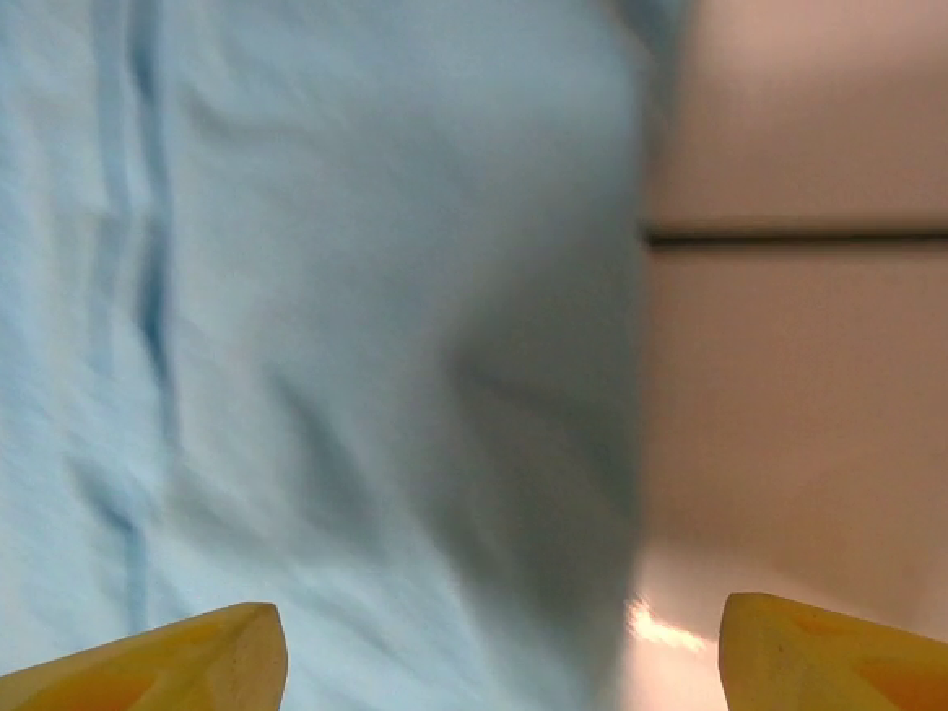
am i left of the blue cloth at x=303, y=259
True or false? False
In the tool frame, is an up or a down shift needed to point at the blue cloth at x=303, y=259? Up
